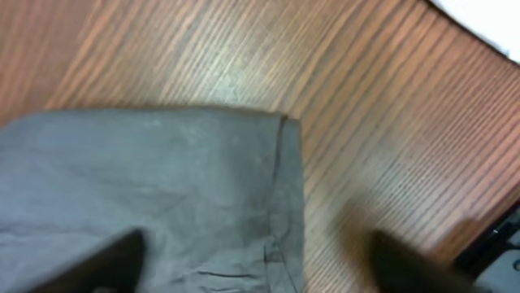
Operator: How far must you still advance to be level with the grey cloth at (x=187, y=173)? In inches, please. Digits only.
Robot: 5.0
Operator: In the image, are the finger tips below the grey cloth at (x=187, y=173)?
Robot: yes
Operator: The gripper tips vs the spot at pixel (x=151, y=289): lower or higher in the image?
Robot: higher
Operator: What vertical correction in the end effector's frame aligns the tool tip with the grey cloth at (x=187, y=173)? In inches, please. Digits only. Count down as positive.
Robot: 1.8
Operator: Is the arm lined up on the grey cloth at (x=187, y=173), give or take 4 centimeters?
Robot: no
